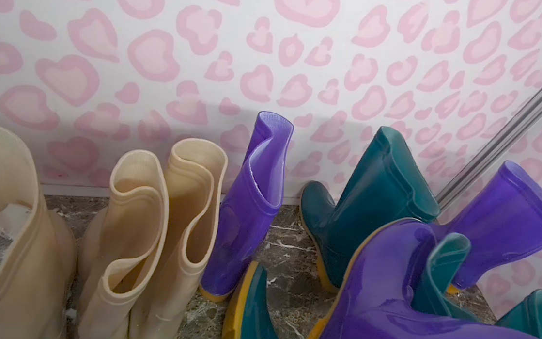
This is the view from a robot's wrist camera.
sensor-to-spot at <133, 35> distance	47.1 cm
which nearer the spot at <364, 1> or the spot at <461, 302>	The spot at <364, 1>
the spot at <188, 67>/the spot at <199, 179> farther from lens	The spot at <188, 67>
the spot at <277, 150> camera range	41.3 cm
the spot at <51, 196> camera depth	56.3 cm
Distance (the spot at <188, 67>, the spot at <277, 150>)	20.6 cm
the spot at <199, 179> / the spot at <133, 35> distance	24.4 cm
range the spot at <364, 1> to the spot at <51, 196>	58.0 cm
